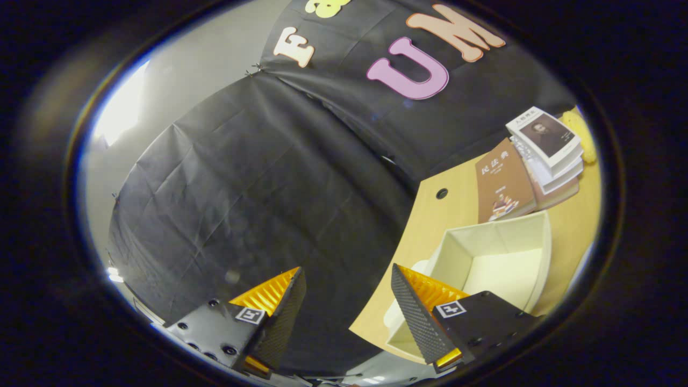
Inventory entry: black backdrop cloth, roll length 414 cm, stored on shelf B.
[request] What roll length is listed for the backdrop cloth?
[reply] The listed roll length is 414 cm.
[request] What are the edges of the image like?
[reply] Dark, with a round fisheye border
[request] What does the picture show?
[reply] A fisheye view of a two-jawed gripper near a wooden table with books and a pale open box, with black cloth and colourful letters behind.
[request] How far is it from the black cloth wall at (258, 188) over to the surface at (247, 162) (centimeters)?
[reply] 15.5 centimetres
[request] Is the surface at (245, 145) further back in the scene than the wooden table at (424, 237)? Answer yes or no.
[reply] yes
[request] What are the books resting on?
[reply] The books are on the wooden table.
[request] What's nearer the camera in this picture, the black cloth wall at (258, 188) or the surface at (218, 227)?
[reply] the surface at (218, 227)
